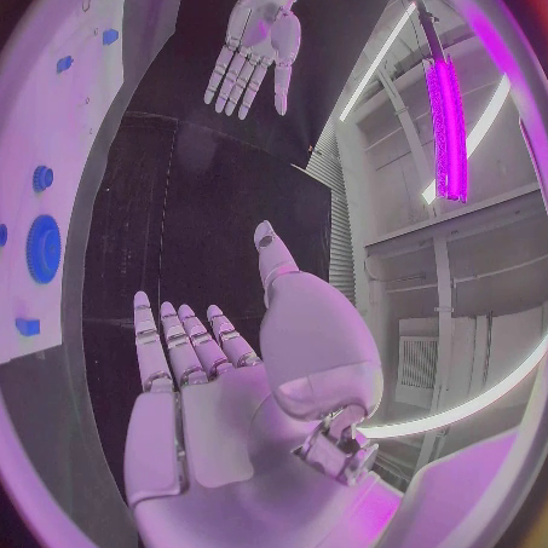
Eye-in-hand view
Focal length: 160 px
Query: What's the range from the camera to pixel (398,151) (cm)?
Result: The depth is 181.6 centimeters.
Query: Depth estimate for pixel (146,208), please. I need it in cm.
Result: Its depth is about 57.4 centimeters.
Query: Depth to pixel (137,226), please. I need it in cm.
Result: It's about 55.5 centimeters away.
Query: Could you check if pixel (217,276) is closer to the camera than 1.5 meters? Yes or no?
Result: Yes
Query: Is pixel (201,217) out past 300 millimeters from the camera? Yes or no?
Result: Yes
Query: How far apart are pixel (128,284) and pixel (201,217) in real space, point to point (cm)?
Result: It's about 42.8 centimeters.
